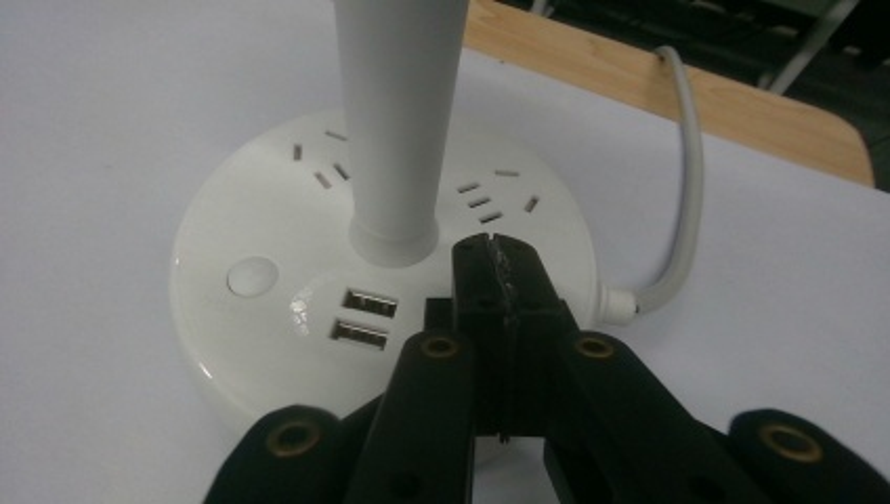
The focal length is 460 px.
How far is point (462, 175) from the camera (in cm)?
14.1
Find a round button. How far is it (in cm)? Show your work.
Position in the image: (252, 278)
Opposite edges: (227, 277), (278, 277)
Size in the image = 278 - 227 = 51 px
True size ≈ 1.2 cm
Distance from the camera = focal length × true size / size in the image = 460 × 1.2 / 51 = 10.8 cm
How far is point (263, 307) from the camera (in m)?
0.109
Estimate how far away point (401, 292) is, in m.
0.114
